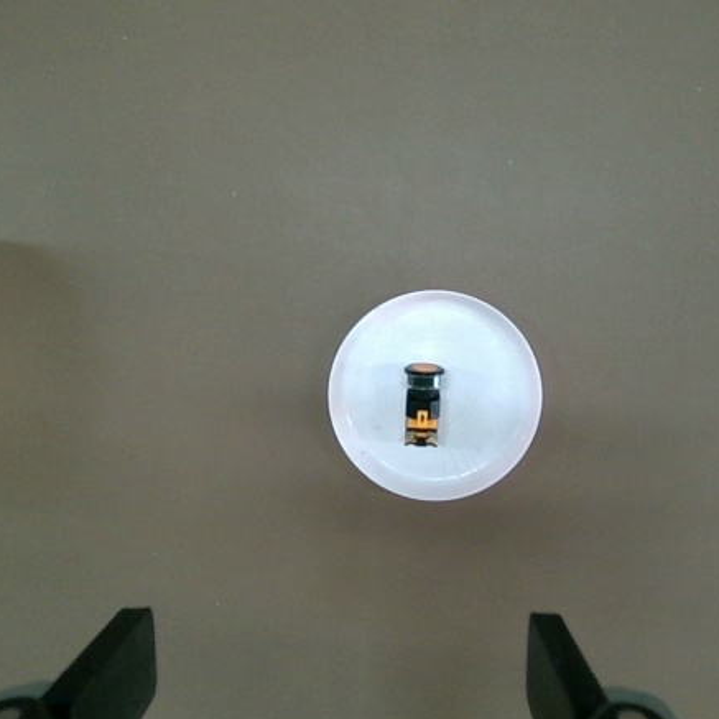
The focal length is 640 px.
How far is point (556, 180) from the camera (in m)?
0.53
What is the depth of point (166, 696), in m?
0.64
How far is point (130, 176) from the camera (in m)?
0.56
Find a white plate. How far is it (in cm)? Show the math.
Location: (445, 328)
Edges: (329, 395), (540, 395)
Size in pixels = 540 − 329 = 211 px
Physical size ≈ 18.2 cm
Distance = focal length × physical size / size in pixels = 640 × 18.2 / 211 = 55.2 cm
